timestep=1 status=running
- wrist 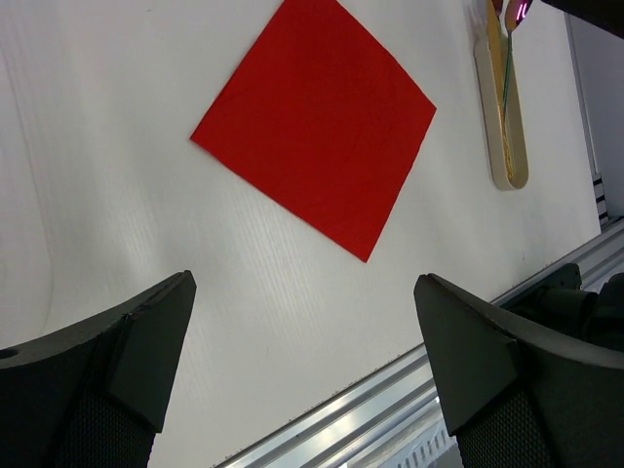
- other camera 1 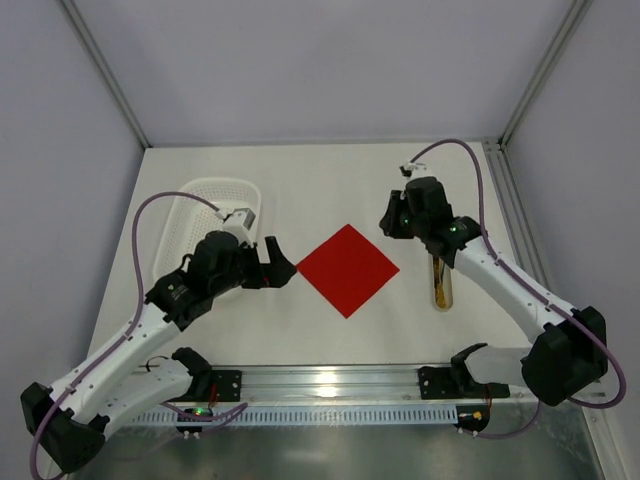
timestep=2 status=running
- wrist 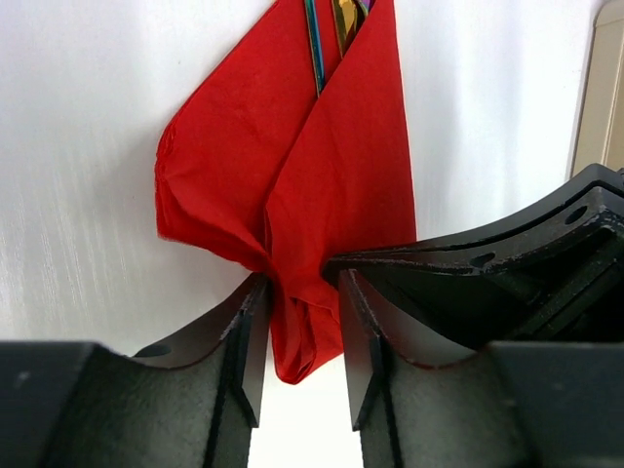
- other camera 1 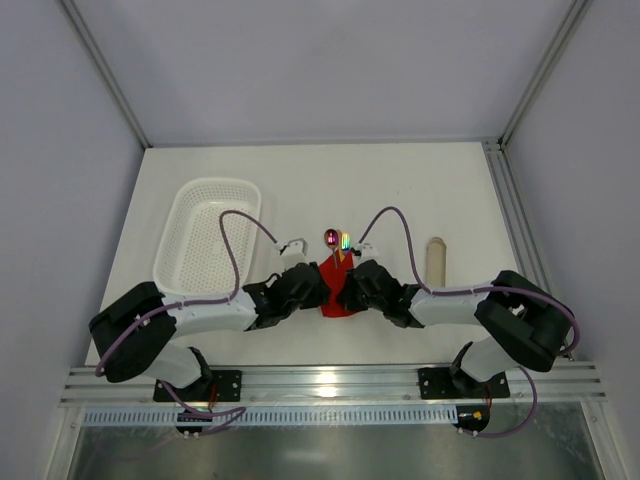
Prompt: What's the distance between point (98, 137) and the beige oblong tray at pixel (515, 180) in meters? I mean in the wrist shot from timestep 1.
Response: 0.461

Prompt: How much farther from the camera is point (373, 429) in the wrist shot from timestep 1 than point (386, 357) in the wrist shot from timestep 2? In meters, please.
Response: 0.310

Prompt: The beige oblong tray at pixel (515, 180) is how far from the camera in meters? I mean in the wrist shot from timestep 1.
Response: 0.483

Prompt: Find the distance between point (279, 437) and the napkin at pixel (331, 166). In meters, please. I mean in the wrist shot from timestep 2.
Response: 0.141

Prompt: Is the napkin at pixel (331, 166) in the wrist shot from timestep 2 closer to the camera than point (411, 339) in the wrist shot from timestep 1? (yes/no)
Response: yes

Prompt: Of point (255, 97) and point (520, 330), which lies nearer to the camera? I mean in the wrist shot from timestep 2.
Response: point (520, 330)

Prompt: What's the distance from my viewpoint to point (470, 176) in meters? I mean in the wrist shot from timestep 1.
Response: 0.458

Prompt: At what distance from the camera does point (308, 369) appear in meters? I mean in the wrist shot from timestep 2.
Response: 0.193

